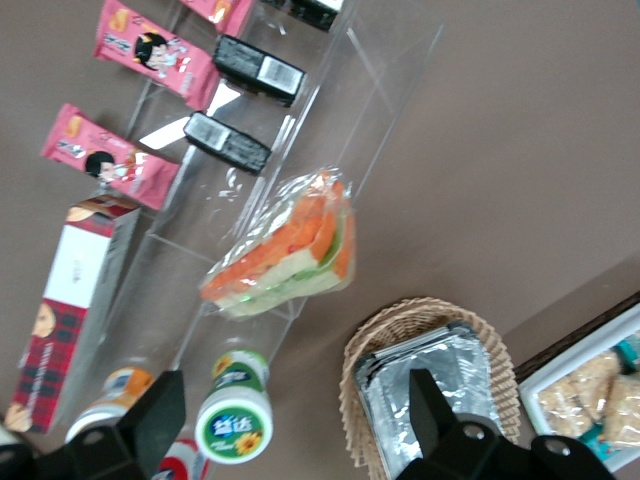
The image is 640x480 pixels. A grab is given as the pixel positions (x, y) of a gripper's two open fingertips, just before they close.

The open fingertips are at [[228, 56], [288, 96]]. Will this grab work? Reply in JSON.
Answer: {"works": false, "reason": "too_narrow"}

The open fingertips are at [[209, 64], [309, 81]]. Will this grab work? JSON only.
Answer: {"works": true}

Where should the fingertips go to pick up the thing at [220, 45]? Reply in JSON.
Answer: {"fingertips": [[250, 105], [271, 48]]}

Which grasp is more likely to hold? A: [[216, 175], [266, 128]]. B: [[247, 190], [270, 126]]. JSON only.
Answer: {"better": "A", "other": "blocked"}

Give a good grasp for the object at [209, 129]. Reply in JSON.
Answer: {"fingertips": [[218, 171], [242, 119]]}

